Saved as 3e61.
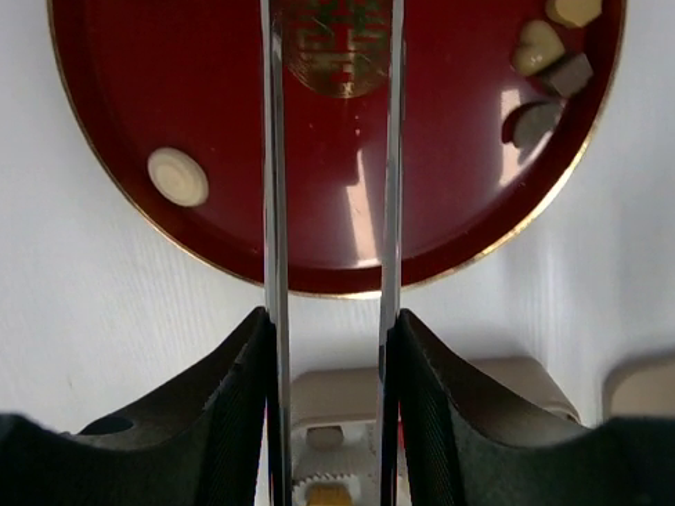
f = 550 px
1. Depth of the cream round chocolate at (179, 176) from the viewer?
I'd say 313mm.
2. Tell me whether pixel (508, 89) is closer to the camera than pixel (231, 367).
no
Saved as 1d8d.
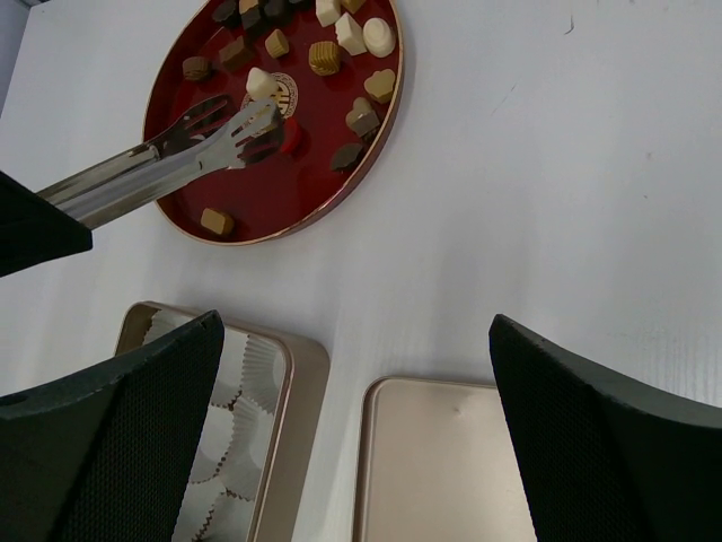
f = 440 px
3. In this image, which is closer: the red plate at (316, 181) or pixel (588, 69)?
Pixel (588, 69) is closer.
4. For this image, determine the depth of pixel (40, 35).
Somewhere near 686mm.
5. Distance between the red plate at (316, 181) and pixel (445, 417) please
Around 226mm, point to point.
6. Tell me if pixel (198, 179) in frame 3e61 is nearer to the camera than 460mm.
yes
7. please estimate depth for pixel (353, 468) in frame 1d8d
Approximately 336mm.
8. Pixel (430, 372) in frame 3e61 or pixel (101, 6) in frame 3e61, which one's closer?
Pixel (430, 372) in frame 3e61 is nearer the lens.
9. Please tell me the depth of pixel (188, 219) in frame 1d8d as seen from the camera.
448mm from the camera.
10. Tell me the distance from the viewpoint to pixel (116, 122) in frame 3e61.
312mm from the camera.
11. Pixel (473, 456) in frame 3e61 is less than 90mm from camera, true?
yes
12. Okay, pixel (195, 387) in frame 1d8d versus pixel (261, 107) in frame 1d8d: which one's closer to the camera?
The closer one is pixel (195, 387) in frame 1d8d.
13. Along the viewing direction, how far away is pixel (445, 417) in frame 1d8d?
Pixel (445, 417) in frame 1d8d sits about 313mm away.
